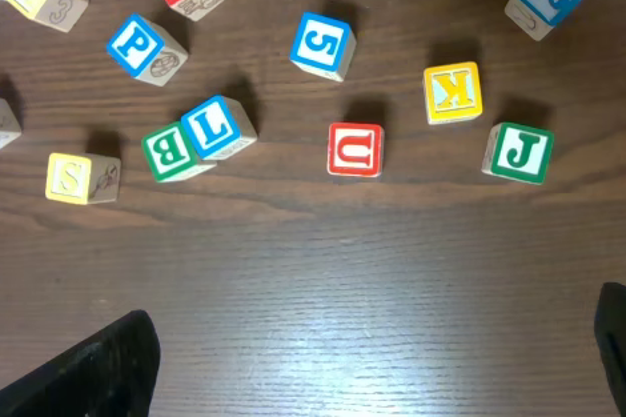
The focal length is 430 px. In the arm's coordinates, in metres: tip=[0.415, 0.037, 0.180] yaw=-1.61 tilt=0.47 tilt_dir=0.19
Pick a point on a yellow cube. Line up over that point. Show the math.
Yellow cube: pixel (452, 81)
Going straight down, the gripper lands at: (395, 236)
Error right in the image: about 0.034 m
Error up in the image: about 0.091 m
Image right, in the arm's axes = (cos(yaw), sin(yaw)) = (cos(-1.61), sin(-1.61)) = (-0.039, -0.999)
Image up, in the arm's axes = (-sin(yaw), cos(yaw)) = (0.999, -0.039)
Move = error right * image right + error up * image up = 0.034 * (-0.039, -0.999) + 0.091 * (0.999, -0.039) = (0.090, -0.038) m
Target = tip + move = (0.415, 0.037) + (0.090, -0.038) = (0.505, -0.001) m
Length of the move = sqrt(0.090^2 + (-0.038)^2) = 0.098 m
Lined up before the move (within 0.02 m)? 0.098 >= 0.02, so no
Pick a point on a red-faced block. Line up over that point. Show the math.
Red-faced block: pixel (354, 159)
Going straight down, the gripper lands at: (395, 236)
Error right in the image: about -0.022 m
Error up in the image: about 0.048 m
Image right, in the arm's axes = (cos(yaw), sin(yaw)) = (cos(-1.61), sin(-1.61)) = (-0.039, -0.999)
Image up, in the arm's axes = (-sin(yaw), cos(yaw)) = (0.999, -0.039)
Move = error right * image right + error up * image up = -0.022 * (-0.039, -0.999) + 0.048 * (0.999, -0.039) = (0.049, 0.020) m
Target = tip + move = (0.415, 0.037) + (0.049, 0.020) = (0.464, 0.057) m
Length of the move = sqrt(0.049^2 + 0.020^2) = 0.053 m
Lined up before the move (within 0.02 m)? 0.053 >= 0.02, so no
